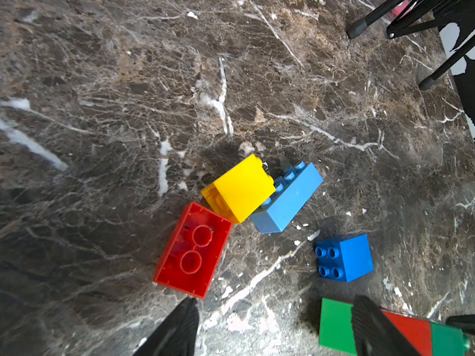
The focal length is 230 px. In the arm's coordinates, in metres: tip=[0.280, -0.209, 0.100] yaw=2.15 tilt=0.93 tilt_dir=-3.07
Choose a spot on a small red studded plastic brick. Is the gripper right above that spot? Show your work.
Small red studded plastic brick: pixel (187, 263)
Going straight down, the gripper lands at: (206, 285)
Error right in the picture ≈ -0.020 m
Error up in the picture ≈ 0.014 m
Picture right, in the arm's axes = (cos(yaw), sin(yaw)) = (cos(2.15), sin(2.15)) = (-0.547, 0.837)
Picture up, in the arm's axes = (-sin(yaw), cos(yaw)) = (-0.837, -0.547)
Move = error right * picture right + error up * picture up = -0.020 * (-0.547, 0.837) + 0.014 * (-0.837, -0.547) = (-0.001, -0.024) m
Target = tip + move = (0.280, -0.209) + (-0.001, -0.024) = (0.279, -0.233) m
Distance to move = sqrt((-0.001)^2 + (-0.024)^2) = 0.024 m
Lined up (within 0.02 m)? 0.024 >= 0.02, so no
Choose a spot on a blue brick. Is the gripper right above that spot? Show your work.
Blue brick: pixel (296, 185)
Going straight down, the gripper lands at: (206, 285)
Error right in the picture ≈ 0.058 m
Error up in the picture ≈ 0.068 m
Picture right, in the arm's axes = (cos(yaw), sin(yaw)) = (cos(2.15), sin(2.15)) = (-0.547, 0.837)
Picture up, in the arm's axes = (-sin(yaw), cos(yaw)) = (-0.837, -0.547)
Move = error right * picture right + error up * picture up = 0.058 * (-0.547, 0.837) + 0.068 * (-0.837, -0.547) = (-0.089, 0.011) m
Target = tip + move = (0.280, -0.209) + (-0.089, 0.011) = (0.191, -0.198) m
Distance to move = sqrt((-0.089)^2 + 0.011^2) = 0.090 m
Lined up (within 0.02 m)? 0.090 >= 0.02, so no
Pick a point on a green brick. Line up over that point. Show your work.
Green brick: pixel (335, 336)
Going straight down, the gripper lands at: (206, 285)
Error right in the picture ≈ 0.095 m
Error up in the picture ≈ -0.038 m
Picture right, in the arm's axes = (cos(yaw), sin(yaw)) = (cos(2.15), sin(2.15)) = (-0.547, 0.837)
Picture up, in the arm's axes = (-sin(yaw), cos(yaw)) = (-0.837, -0.547)
Move = error right * picture right + error up * picture up = 0.095 * (-0.547, 0.837) + (-0.038) * (-0.837, -0.547) = (-0.020, 0.100) m
Target = tip + move = (0.280, -0.209) + (-0.020, 0.100) = (0.260, -0.109) m
Distance to move = sqrt((-0.020)^2 + 0.100^2) = 0.102 m
Lined up already (within 0.02 m)? 0.102 >= 0.02, so no
